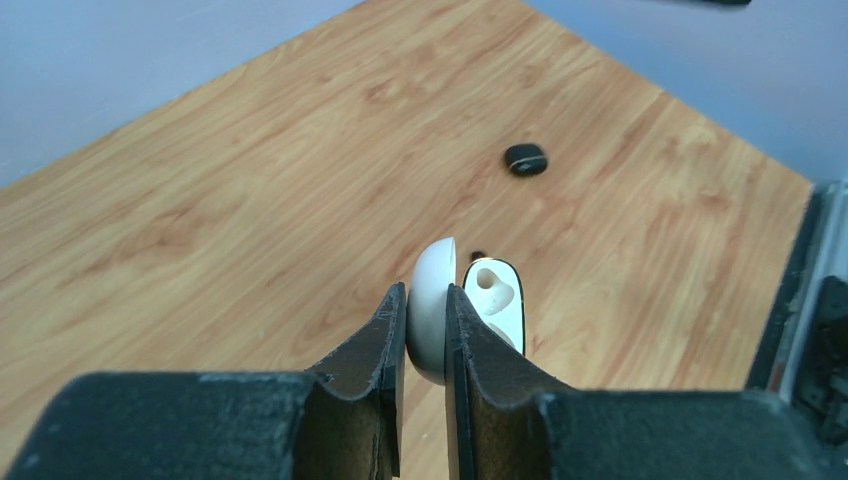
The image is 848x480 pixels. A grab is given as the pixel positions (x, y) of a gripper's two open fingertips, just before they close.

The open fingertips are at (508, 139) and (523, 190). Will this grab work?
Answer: Yes

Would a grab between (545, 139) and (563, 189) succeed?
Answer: No

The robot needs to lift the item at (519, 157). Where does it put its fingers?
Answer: [[501, 142], [545, 186]]

